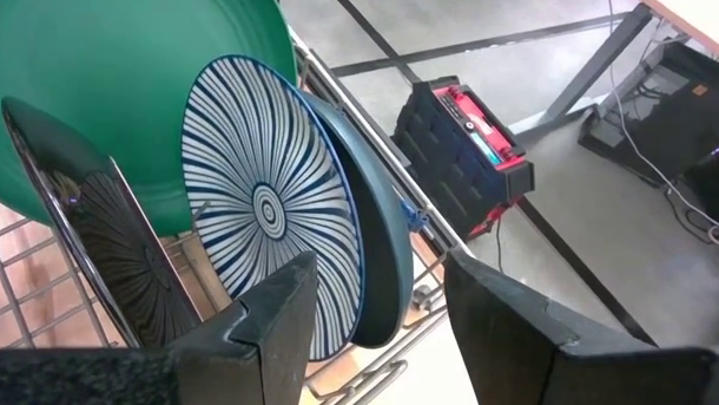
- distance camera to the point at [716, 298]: 1.61m
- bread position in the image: Not found
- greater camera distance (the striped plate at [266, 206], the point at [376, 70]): The point at [376, 70]
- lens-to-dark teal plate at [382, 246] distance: 0.20m
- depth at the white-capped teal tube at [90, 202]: Not in the image
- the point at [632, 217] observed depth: 1.78m
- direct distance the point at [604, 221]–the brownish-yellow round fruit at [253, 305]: Brownish-yellow round fruit not visible
